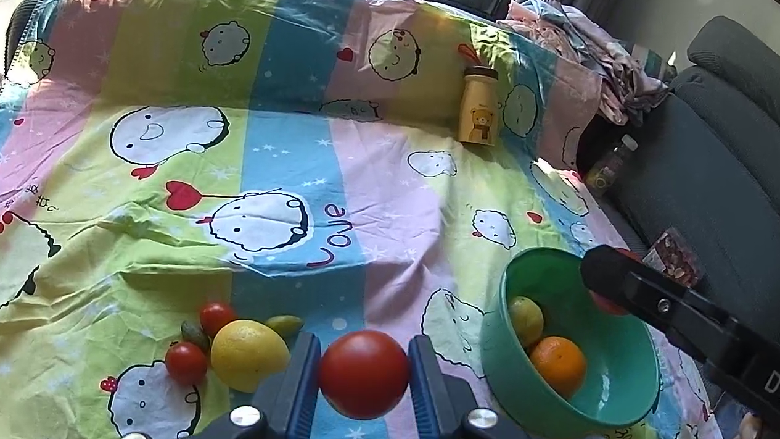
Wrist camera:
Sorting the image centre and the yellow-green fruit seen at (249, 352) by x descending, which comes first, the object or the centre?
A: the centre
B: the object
A

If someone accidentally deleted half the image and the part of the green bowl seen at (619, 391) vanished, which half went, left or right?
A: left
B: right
B

